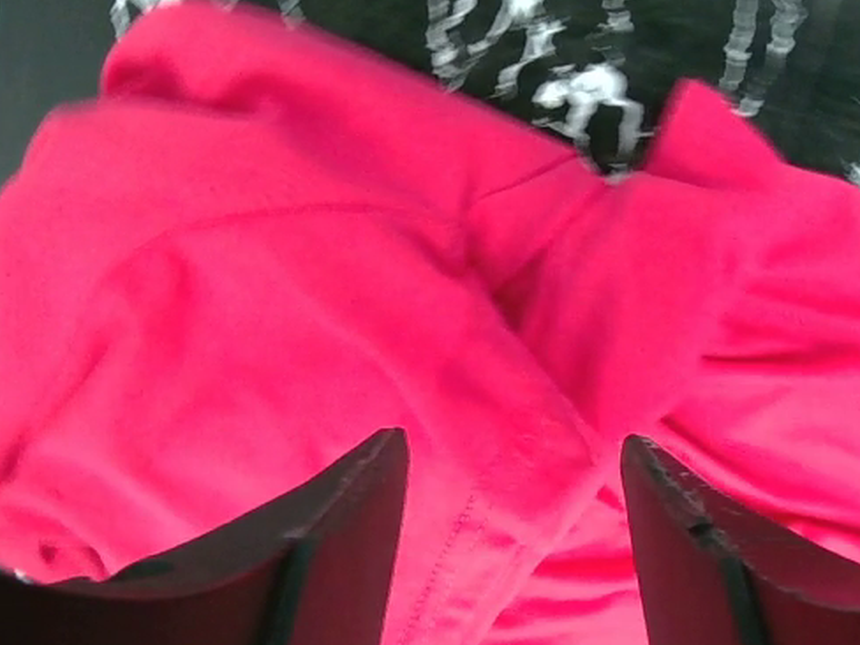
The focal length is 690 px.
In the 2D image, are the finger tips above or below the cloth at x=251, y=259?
Below.

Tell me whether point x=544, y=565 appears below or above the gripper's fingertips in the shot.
Below.

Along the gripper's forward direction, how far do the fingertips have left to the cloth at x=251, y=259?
About 54mm.

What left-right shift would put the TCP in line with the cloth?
Left 69mm.

